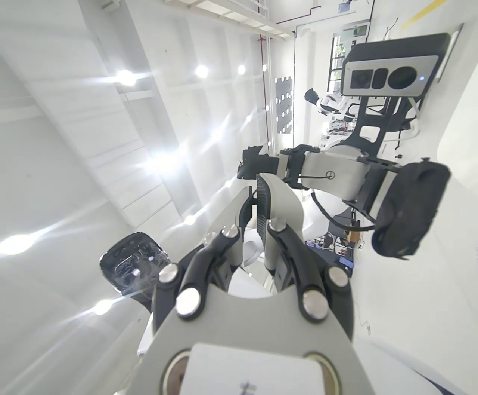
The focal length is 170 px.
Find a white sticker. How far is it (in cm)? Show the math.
Position in the image: (216, 369)
Opposite edges: (186, 369), (321, 369)
Span in the image = 321 - 186 = 135 px
Real span: about 3.8 cm
Distance from the camera = focal length * real span / span in the image = 170 * 3.8 / 135 = 4.8 cm
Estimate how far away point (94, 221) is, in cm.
258.7
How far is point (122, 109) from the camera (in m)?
2.439
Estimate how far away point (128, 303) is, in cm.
321.7
